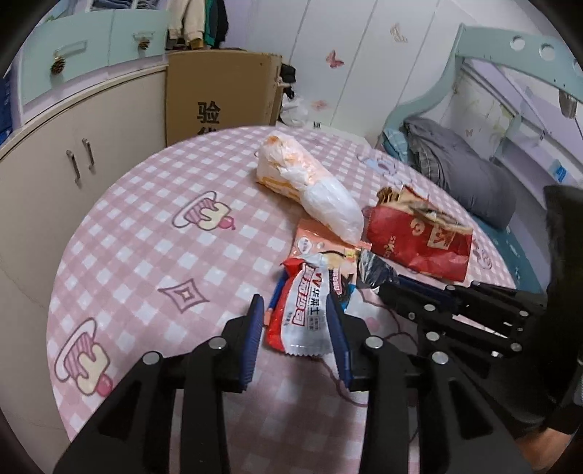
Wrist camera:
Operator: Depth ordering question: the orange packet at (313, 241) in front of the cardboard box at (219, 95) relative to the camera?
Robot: yes
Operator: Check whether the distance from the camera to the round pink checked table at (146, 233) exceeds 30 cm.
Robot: no
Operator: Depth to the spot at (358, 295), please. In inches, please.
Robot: It's roughly 6.3 in from the lens.
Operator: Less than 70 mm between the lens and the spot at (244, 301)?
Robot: no
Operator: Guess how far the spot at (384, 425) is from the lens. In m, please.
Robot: Somewhere near 0.040 m.
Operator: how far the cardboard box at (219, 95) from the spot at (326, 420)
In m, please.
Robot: That's roughly 0.983 m.
